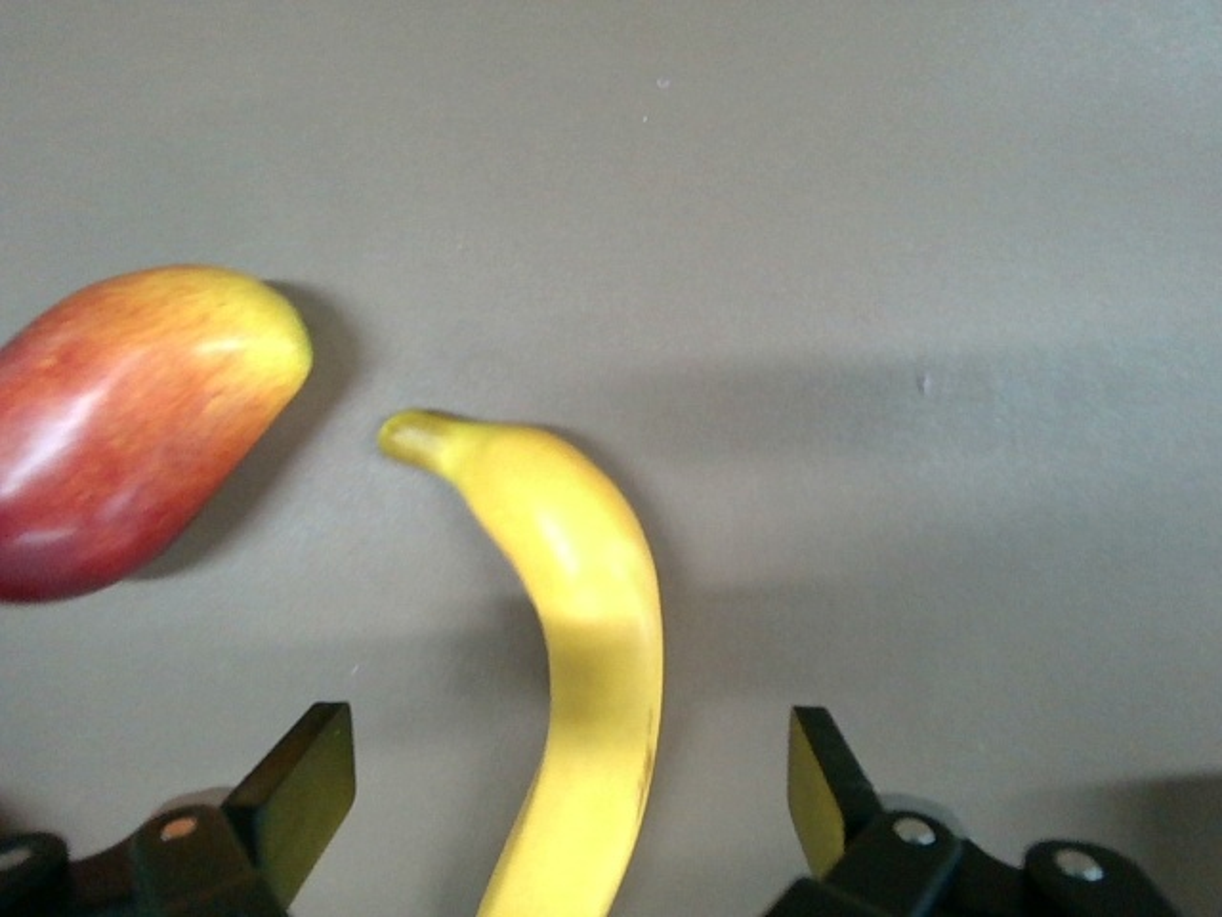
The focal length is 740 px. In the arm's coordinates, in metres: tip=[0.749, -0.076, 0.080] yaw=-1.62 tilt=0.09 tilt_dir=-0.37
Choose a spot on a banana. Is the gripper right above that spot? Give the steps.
Banana: at (581, 633)
Where the gripper would land: (576, 687)
Gap right in the picture ≈ 0.002 m
Gap up in the picture ≈ 0.015 m
Picture right, in the arm's axes = (cos(yaw), sin(yaw)) = (cos(-1.62), sin(-1.62)) = (-0.049, -0.999)
Picture up, in the arm's axes = (-sin(yaw), cos(yaw)) = (0.999, -0.049)
Move = gap right · picture right + gap up · picture up = 0.002 · (-0.049, -0.999) + 0.015 · (0.999, -0.049) = (0.015, -0.003) m
New position = tip + move = (0.749, -0.076) + (0.015, -0.003) = (0.764, -0.079) m
Length of the move = √(0.015² + (-0.003)²) = 0.015 m
Lined up (within 0.02 m)? 0.015 < 0.02, so yes
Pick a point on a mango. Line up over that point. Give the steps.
Mango: at (134, 428)
Where the gripper would land: (576, 687)
Gap right in the picture ≈ -0.111 m
Gap up in the picture ≈ 0.075 m
Picture right, in the arm's axes = (cos(yaw), sin(yaw)) = (cos(-1.62), sin(-1.62)) = (-0.049, -0.999)
Picture up, in the arm's axes = (-sin(yaw), cos(yaw)) = (0.999, -0.049)
Move = gap right · picture right + gap up · picture up = -0.111 · (-0.049, -0.999) + 0.075 · (0.999, -0.049) = (0.080, 0.107) m
New position = tip + move = (0.749, -0.076) + (0.080, 0.107) = (0.829, 0.031) m
Length of the move = √(0.080² + 0.107²) = 0.134 m
Lined up already (within 0.02 m)? 0.134 ≥ 0.02, so no
